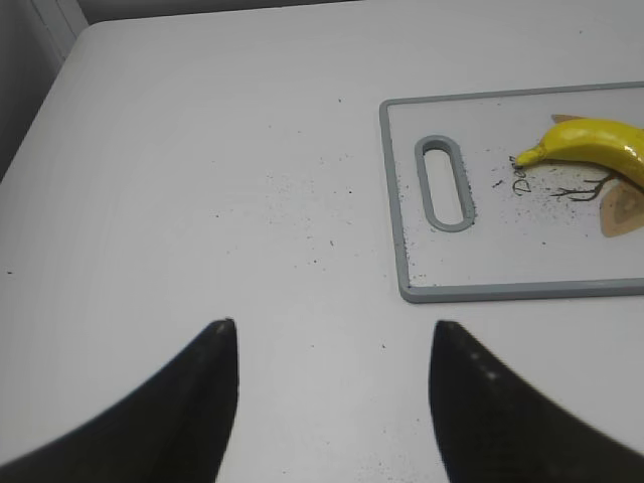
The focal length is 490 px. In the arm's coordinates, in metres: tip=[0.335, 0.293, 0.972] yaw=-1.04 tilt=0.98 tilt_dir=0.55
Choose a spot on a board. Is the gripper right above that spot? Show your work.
Board: pixel (403, 201)
Where the gripper would land: below the picture
Gap right in the picture: about 0.056 m
Gap up in the picture: about 0.222 m
Picture right, in the arm's axes = (cos(yaw), sin(yaw)) = (cos(-1.04), sin(-1.04)) = (0.506, -0.862)
Picture up, in the arm's axes = (-sin(yaw), cos(yaw)) = (0.862, 0.506)
Move = gap right * picture right + gap up * picture up = 0.056 * (0.506, -0.862) + 0.222 * (0.862, 0.506) = (0.220, 0.064) m
Target = tip + move = (0.335, 0.293) + (0.220, 0.064) = (0.555, 0.357) m
Length of the move = sqrt(0.220^2 + 0.064^2) = 0.229 m
Lined up (within 0.02 m)? 0.229 >= 0.02, so no
